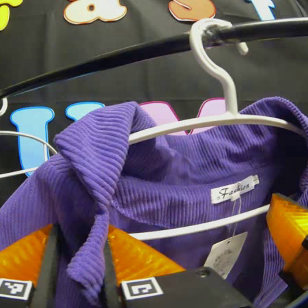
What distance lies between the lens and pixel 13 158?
641 millimetres

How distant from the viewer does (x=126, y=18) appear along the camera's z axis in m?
0.649

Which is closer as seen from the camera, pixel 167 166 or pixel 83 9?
pixel 167 166

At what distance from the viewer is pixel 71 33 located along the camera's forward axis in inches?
24.28

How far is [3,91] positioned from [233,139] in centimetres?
34.7

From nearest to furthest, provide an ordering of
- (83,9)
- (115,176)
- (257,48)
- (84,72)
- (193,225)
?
(115,176)
(193,225)
(84,72)
(83,9)
(257,48)

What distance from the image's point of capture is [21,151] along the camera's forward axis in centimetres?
63.2

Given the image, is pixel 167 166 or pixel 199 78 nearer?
pixel 167 166

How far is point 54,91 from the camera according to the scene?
2.075 feet

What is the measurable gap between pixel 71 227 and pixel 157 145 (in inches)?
3.61

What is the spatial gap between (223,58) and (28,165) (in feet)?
2.698

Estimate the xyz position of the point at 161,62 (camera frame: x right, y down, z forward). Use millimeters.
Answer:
(42, -342, 683)

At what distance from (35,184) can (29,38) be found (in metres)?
0.762

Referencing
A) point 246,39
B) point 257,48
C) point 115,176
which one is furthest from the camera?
point 257,48

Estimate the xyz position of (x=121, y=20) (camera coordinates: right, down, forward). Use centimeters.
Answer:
(-8.1, -54.1, 64.6)

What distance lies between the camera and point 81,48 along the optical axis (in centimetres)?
63.3

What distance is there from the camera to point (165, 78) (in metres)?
0.692

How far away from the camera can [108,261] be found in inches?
3.78

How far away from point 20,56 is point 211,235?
80.7 centimetres

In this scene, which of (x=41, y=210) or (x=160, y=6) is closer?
(x=41, y=210)

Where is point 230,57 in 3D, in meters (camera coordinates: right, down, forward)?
(0.318, -0.379, 0.720)

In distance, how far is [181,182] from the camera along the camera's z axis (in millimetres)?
196

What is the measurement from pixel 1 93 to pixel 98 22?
0.550 meters
